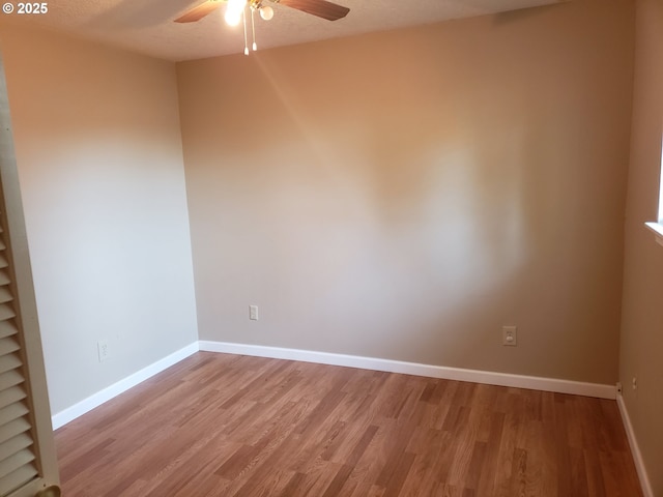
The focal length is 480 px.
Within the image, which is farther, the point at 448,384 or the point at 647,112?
the point at 448,384

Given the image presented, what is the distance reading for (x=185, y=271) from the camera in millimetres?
3867

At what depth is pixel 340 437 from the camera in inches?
104

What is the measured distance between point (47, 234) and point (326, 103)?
1.91m

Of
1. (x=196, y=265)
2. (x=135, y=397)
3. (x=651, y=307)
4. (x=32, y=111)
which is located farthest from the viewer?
(x=196, y=265)

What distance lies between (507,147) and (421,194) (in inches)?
23.3

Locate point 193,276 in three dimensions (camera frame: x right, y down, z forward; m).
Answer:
(-1.13, 0.23, 3.94)

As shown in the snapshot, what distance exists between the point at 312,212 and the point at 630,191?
1.96m

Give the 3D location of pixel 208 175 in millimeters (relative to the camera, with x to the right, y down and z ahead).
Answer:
(-949, -565, 3742)

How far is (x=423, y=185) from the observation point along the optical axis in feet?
10.3

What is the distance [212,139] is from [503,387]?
272 cm

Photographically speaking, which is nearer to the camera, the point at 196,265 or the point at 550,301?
the point at 550,301

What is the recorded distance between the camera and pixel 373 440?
8.49ft

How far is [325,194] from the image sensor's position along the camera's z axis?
11.2 feet

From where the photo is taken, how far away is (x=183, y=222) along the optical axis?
3824mm

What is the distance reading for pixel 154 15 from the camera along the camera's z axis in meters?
2.55

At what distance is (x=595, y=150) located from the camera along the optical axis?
9.03 ft

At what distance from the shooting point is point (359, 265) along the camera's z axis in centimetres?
343

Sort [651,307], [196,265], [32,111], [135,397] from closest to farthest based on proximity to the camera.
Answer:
[651,307] → [32,111] → [135,397] → [196,265]

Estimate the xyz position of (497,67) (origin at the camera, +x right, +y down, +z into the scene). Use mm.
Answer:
(993, -1080, 2891)

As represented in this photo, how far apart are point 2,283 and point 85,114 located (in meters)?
2.50

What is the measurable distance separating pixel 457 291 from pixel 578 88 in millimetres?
1394

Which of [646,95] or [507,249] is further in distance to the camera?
[507,249]
